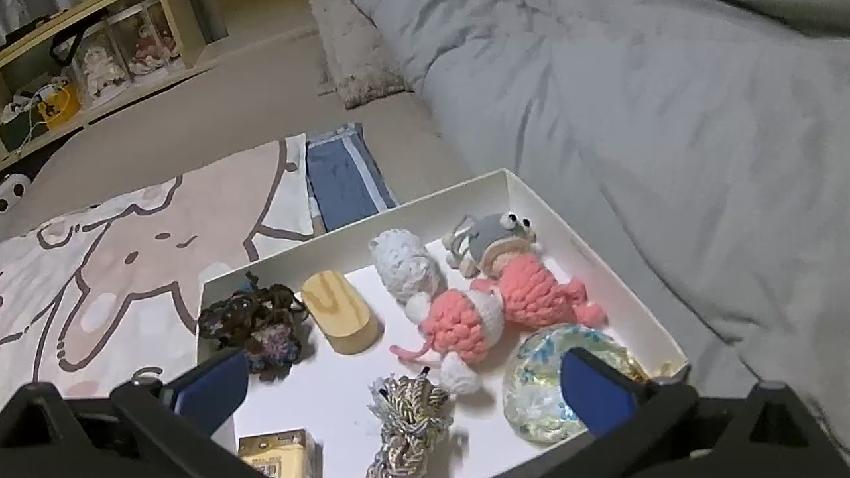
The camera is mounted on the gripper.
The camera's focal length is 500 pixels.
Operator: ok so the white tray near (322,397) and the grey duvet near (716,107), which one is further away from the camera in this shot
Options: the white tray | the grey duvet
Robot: the white tray
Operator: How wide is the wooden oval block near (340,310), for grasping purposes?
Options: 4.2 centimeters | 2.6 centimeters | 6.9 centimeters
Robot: 4.2 centimeters
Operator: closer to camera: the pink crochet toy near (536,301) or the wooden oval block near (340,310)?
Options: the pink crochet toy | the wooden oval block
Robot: the pink crochet toy
